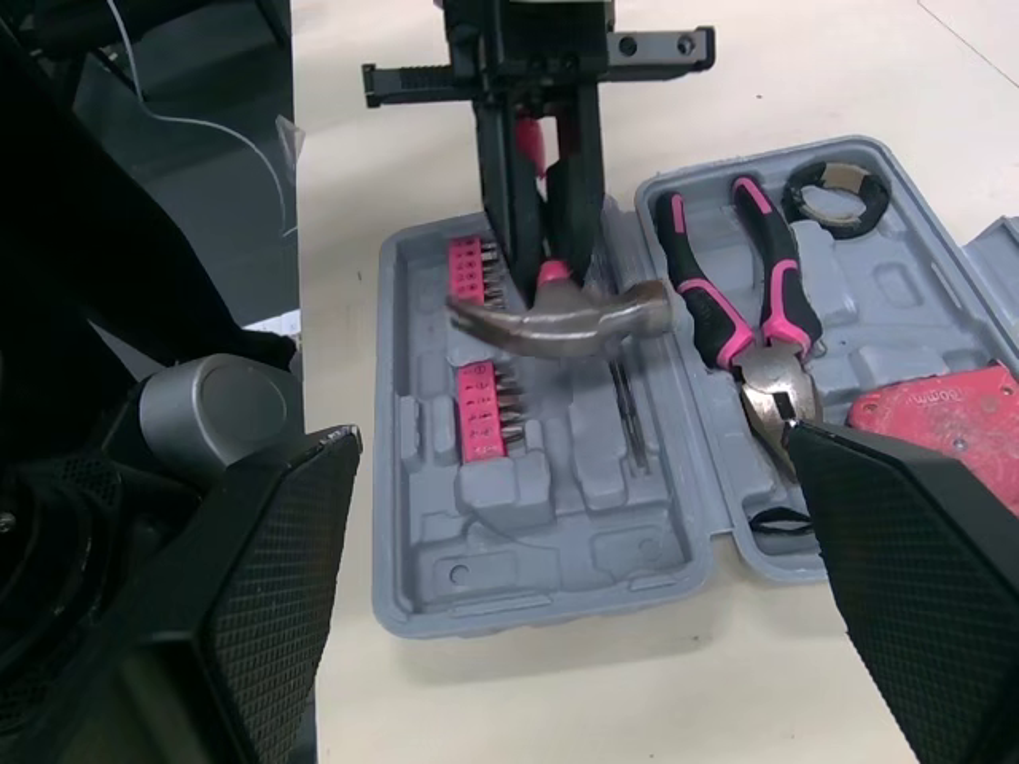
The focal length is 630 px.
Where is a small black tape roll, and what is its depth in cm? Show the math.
Position in the image: (836, 175)
Edge pixels: (789, 180), (881, 215)
Size in the image = sqrt((881 - 789)^2 + (215 - 180)^2) = 98 px
Real size ≈ 4.3 cm
Depth = focal length * real size / size in the image = 630 * 4.3 / 98 = 27.6 cm
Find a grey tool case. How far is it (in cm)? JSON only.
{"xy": [558, 532], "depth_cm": 23.9}
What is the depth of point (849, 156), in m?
0.29
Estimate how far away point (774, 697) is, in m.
0.21
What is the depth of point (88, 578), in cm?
26.1
